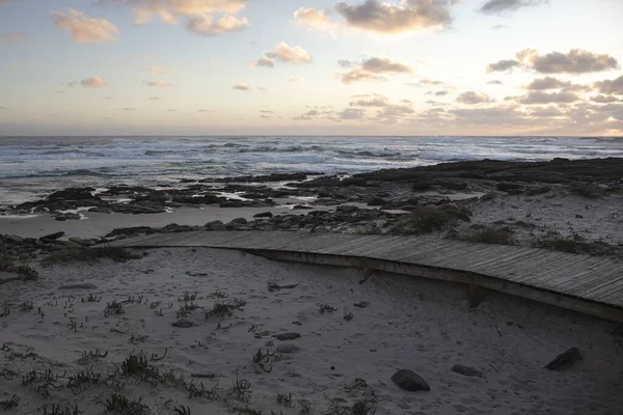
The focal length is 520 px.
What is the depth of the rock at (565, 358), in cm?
535.5
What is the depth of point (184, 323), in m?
5.951
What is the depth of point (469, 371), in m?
5.238
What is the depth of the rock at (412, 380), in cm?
485.9
